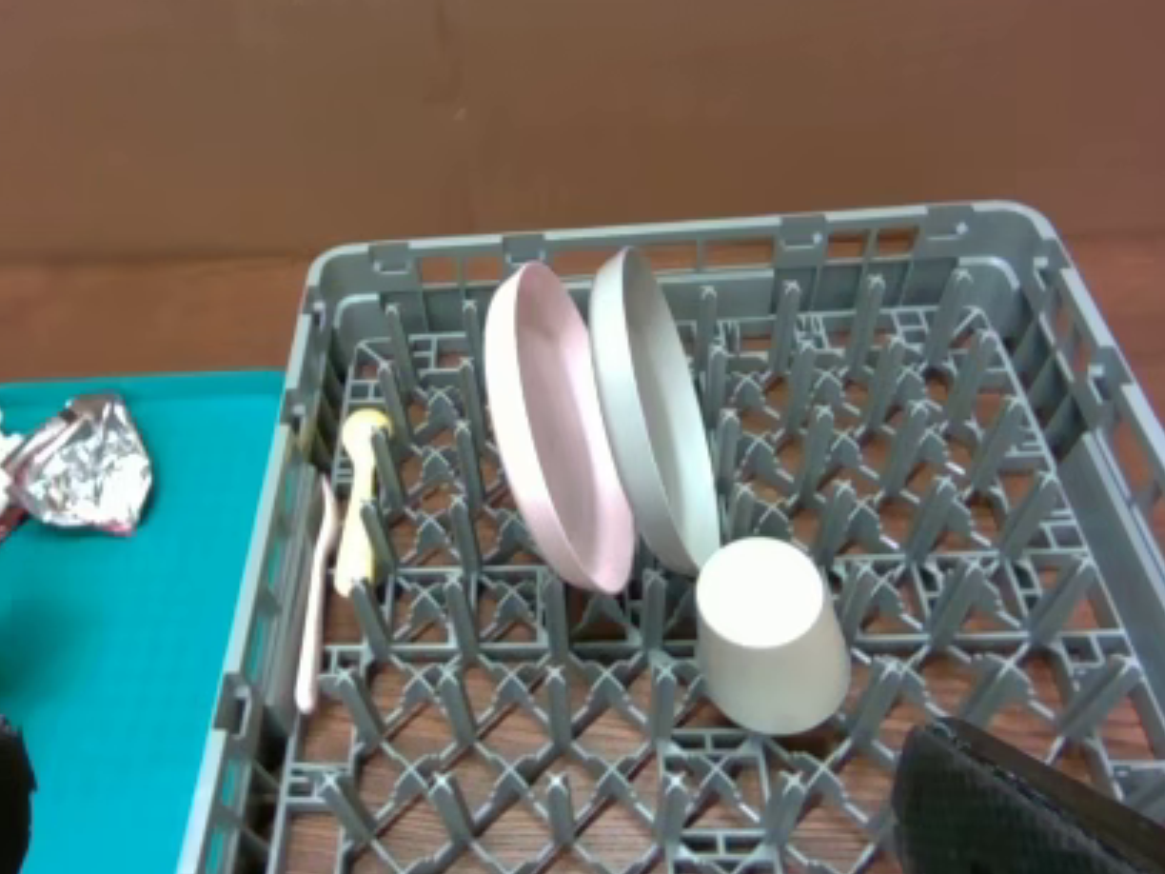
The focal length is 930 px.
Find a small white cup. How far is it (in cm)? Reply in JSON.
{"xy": [769, 632], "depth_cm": 41.5}
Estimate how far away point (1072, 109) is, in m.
0.641
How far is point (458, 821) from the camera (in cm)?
46.4
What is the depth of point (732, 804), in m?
0.469
